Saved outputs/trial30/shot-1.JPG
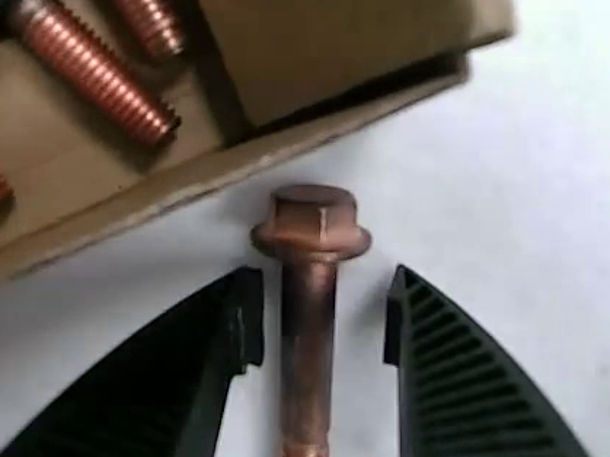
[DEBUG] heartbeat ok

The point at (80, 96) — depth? 4.8 inches
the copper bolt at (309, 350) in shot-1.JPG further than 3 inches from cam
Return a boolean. true
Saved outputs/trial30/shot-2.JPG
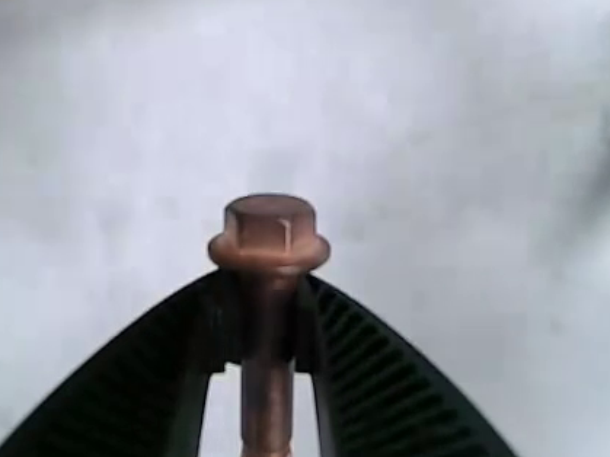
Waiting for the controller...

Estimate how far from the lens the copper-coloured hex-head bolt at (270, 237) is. 5.0 inches
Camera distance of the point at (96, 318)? 9.4 inches
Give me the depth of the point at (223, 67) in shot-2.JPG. 8.7 inches
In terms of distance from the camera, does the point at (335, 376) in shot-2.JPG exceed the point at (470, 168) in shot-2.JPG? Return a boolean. false
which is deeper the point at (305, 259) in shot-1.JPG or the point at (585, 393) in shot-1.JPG the point at (585, 393) in shot-1.JPG
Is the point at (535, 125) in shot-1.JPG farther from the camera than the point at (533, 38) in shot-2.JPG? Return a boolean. false
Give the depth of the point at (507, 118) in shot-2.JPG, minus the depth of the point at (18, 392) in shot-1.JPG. 3.3 inches
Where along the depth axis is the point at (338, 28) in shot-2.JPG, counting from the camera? 8.6 inches
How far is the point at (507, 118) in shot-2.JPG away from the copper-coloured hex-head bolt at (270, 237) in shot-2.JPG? 5.2 inches
